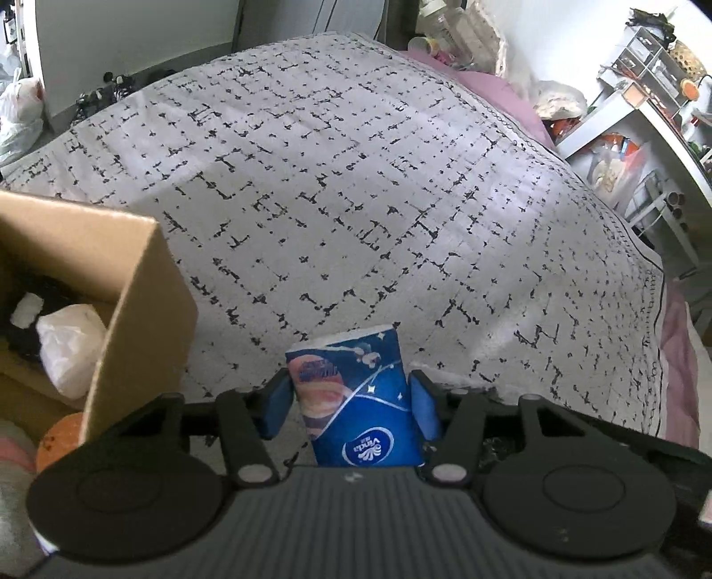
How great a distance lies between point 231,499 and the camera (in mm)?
51

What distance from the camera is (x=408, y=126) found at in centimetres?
34.4

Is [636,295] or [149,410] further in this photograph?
[636,295]

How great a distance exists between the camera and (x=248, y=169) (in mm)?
244

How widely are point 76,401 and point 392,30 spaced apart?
0.792 metres

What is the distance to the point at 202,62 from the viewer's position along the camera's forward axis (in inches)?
42.30

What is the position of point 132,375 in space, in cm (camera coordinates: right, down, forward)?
(-7.8, 2.8, 9.7)

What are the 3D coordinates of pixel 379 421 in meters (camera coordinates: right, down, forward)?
(0.012, 0.052, 0.132)

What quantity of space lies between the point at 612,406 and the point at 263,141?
41.3 centimetres

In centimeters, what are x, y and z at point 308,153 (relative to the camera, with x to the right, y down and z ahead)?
(-3.9, -12.7, 27.4)

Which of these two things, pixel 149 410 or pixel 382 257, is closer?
pixel 149 410

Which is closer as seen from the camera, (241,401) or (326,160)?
(241,401)

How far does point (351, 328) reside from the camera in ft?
0.662

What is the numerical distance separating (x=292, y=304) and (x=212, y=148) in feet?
0.533

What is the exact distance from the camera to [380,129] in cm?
32.4

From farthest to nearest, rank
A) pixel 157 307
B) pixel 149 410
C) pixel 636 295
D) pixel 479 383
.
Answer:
pixel 636 295 > pixel 479 383 > pixel 157 307 > pixel 149 410

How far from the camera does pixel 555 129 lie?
61.0 centimetres

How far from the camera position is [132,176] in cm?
21.5

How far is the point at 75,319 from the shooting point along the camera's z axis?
0.412 feet

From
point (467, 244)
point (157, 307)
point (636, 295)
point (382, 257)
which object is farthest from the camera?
point (636, 295)

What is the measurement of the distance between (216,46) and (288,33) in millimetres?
356

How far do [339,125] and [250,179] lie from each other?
0.412 feet

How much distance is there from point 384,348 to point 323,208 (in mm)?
140
